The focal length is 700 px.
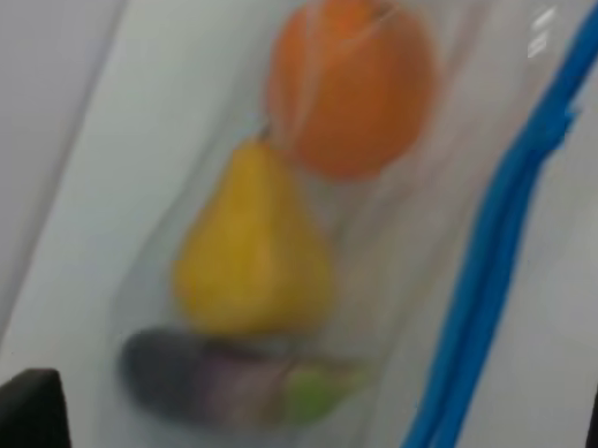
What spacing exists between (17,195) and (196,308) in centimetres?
24.7

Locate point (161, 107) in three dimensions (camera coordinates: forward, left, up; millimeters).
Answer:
(459, 89, 75)

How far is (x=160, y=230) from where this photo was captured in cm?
42.8

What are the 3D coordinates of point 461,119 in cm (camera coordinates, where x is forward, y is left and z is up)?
(33.4, -7.7, 5.0)

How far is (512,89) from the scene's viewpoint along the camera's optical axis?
1.072 feet

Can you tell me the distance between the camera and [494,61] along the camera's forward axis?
0.335 metres

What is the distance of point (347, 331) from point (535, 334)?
0.085m

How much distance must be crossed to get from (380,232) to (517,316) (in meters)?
0.074

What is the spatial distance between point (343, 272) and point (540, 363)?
0.098m

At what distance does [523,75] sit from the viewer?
0.326 metres

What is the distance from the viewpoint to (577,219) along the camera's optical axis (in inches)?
11.91

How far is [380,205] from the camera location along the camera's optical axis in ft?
1.100

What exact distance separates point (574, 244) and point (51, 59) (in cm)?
38.1

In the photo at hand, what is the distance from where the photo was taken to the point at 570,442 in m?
0.283

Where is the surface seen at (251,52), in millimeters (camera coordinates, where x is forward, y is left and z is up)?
(427, 28, 103)

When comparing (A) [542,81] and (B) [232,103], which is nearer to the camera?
(A) [542,81]

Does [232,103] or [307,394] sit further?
[232,103]

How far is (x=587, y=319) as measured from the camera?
0.955ft

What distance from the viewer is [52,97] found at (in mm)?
512

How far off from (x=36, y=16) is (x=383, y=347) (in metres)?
0.343

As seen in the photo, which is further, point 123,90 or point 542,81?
point 123,90
